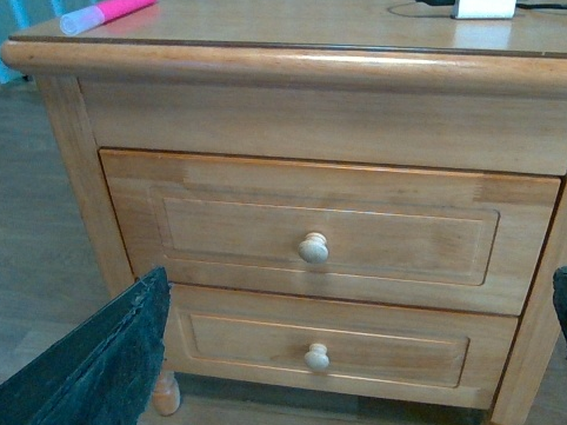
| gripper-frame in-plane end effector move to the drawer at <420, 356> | right 4 inches / down 12 inches |
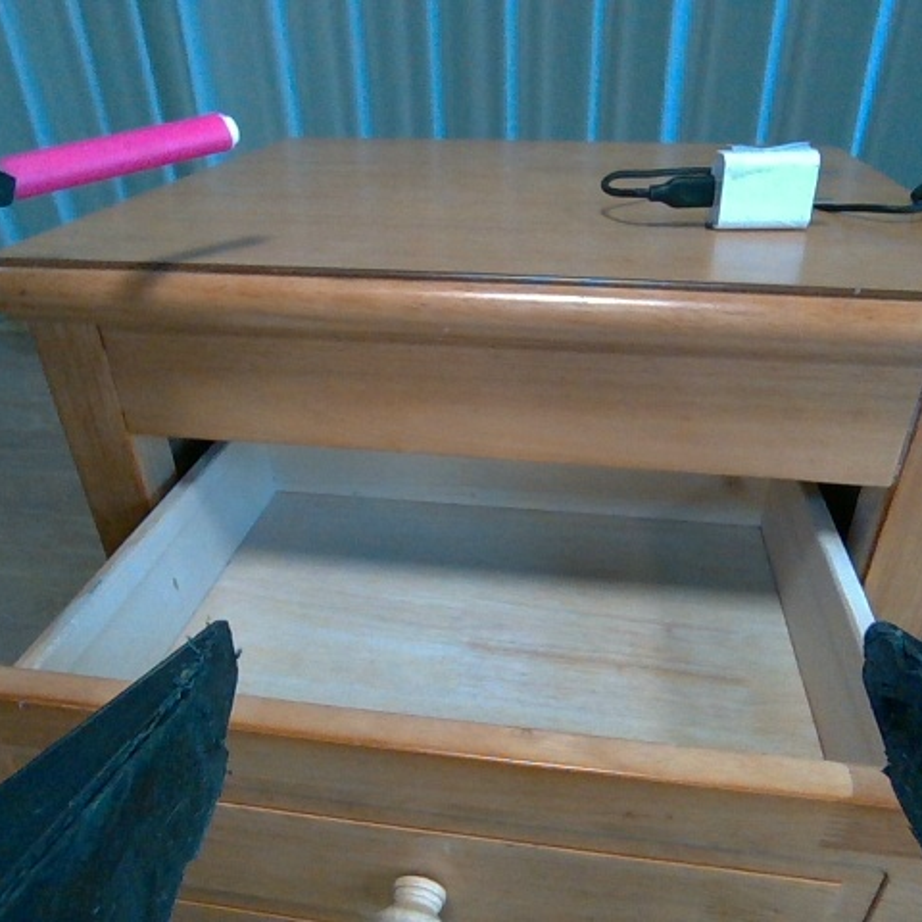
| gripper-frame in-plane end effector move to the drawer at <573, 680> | right 2 inches / down 8 inches |
